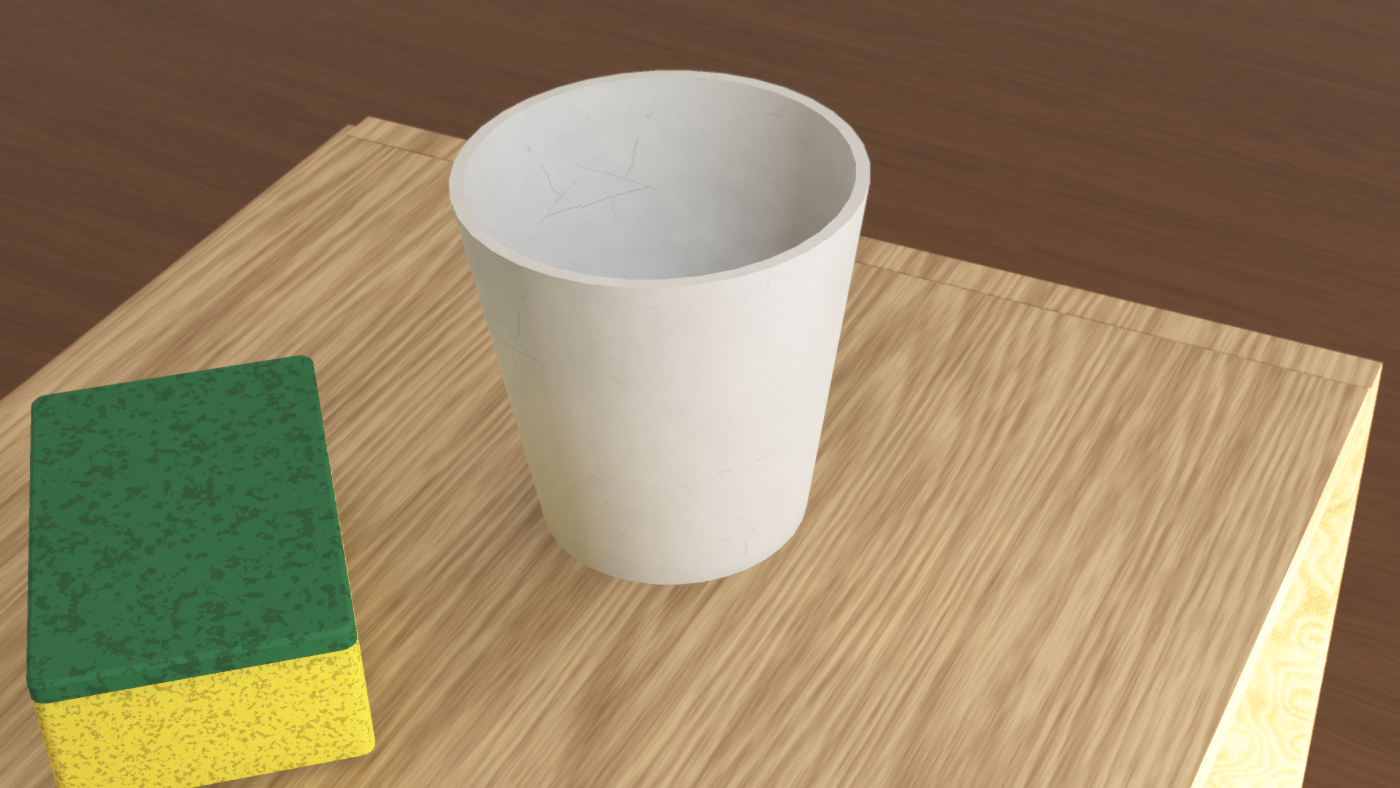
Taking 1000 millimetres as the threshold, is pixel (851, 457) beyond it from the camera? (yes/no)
no
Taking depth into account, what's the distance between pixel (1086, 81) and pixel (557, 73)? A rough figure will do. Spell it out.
four hundred eighty-nine millimetres
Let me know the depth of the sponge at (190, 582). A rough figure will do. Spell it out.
four hundred forty-seven millimetres
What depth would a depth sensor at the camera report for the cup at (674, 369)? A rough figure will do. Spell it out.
four hundred fifty millimetres
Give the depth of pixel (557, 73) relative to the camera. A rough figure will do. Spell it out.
two thousand forty-six millimetres
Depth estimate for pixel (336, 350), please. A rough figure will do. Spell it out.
five hundred seventy-seven millimetres
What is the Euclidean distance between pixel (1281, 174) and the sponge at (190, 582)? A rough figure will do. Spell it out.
one thousand five hundred fifty-three millimetres
